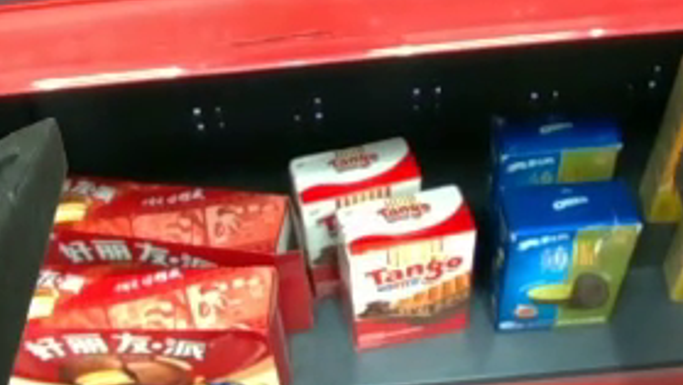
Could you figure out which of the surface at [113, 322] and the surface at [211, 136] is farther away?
the surface at [211, 136]

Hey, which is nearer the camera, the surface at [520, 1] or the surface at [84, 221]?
the surface at [520, 1]

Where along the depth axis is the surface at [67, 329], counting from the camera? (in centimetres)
56.5 cm

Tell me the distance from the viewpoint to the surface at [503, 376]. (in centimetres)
64.1 cm

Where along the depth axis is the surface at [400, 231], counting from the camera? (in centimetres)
57.0 cm

